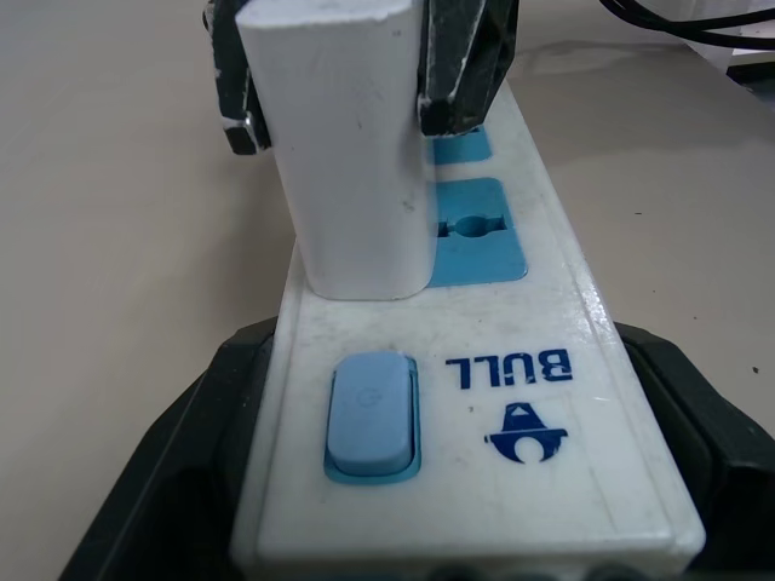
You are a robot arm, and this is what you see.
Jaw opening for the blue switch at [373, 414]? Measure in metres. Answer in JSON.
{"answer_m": 0.012}

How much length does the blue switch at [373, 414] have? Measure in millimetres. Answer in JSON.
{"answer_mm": 19}

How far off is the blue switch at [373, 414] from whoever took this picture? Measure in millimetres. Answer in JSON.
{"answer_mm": 65}

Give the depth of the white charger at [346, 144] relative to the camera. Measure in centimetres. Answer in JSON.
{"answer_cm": 6.5}

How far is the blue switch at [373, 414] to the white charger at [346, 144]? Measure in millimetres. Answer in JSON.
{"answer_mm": 37}

